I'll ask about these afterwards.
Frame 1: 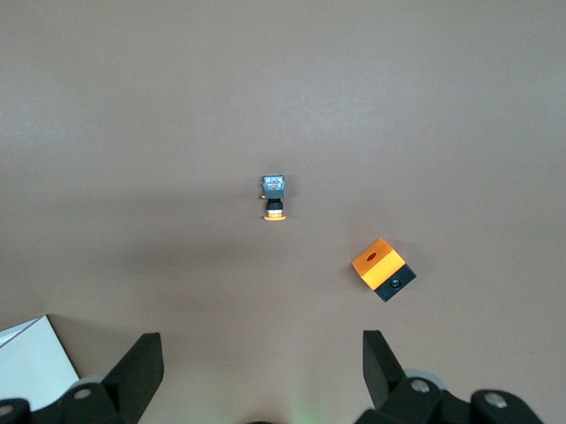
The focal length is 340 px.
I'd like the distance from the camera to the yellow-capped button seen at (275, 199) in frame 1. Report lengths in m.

I'd say 0.591 meters.

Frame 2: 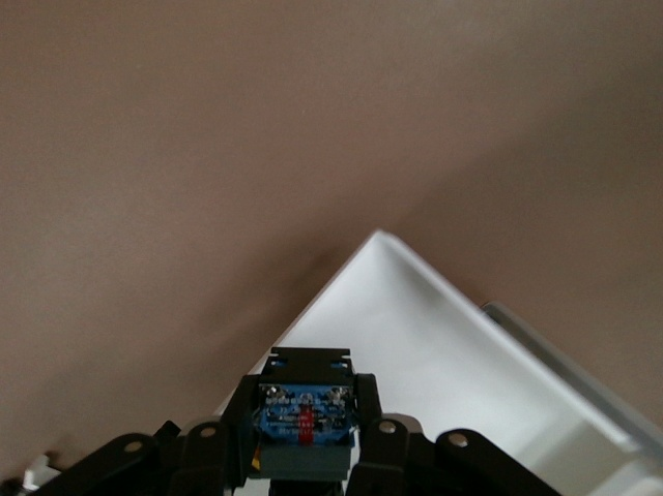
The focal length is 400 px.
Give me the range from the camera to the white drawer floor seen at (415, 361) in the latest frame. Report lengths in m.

About 0.304 meters from the camera.

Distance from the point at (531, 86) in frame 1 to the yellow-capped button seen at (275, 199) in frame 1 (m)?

The distance is about 0.482 meters.

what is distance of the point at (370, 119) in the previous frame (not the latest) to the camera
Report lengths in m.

0.590 meters.

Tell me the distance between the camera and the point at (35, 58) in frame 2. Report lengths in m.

0.352 meters or so.

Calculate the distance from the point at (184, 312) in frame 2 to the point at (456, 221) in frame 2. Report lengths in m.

It comes to 0.293 meters.

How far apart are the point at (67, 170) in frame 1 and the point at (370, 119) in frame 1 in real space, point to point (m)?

roughly 0.536 meters

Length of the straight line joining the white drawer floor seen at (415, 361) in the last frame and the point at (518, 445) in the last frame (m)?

They're about 0.103 meters apart.

